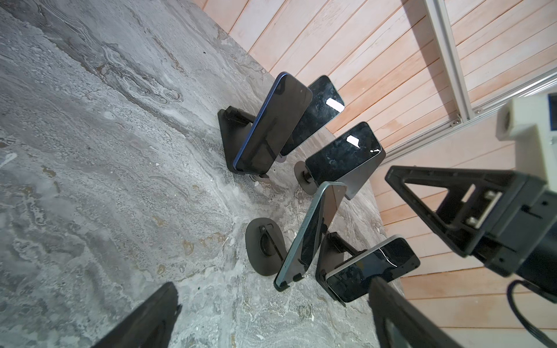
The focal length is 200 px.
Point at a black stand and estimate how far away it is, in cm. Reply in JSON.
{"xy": [333, 249], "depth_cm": 42.7}
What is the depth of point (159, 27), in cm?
33.6
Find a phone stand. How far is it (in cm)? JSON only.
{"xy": [265, 248], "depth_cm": 30.2}
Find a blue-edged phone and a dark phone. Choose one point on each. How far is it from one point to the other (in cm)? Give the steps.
Blue-edged phone: at (289, 97), depth ≈ 26.6 cm
Dark phone: at (393, 259), depth ≈ 31.5 cm
Offset across the image ≈ 28.4 cm
Depth offset = 31.5 - 26.6 = 4.9 cm
Straight-line distance = sqrt(offset across the image^2 + depth offset^2) = sqrt(28.4^2 + 4.9^2) = 28.8 cm
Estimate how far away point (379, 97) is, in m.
0.677
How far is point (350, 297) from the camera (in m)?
0.353
